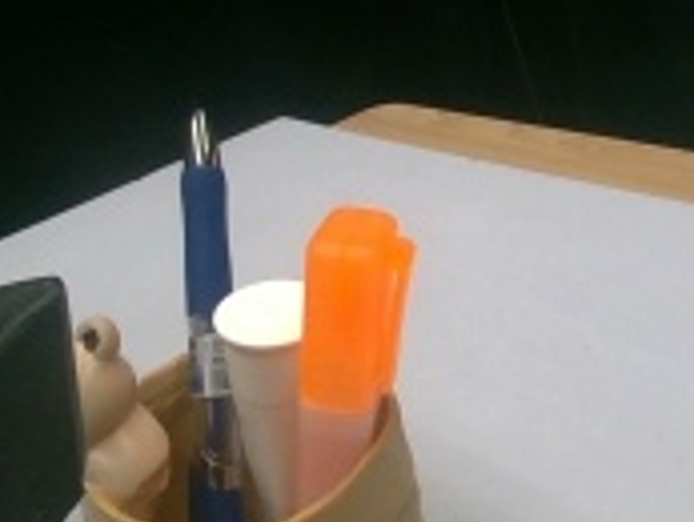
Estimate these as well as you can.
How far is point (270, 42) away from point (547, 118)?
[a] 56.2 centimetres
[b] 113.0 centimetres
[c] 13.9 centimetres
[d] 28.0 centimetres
a
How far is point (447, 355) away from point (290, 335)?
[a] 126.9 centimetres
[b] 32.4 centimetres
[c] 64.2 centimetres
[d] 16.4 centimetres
d
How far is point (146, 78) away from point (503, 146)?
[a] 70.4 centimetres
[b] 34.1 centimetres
a
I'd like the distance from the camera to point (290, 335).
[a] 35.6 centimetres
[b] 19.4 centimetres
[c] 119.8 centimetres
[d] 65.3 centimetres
b
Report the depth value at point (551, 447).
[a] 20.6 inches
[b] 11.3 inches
b
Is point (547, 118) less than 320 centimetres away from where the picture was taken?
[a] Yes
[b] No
a
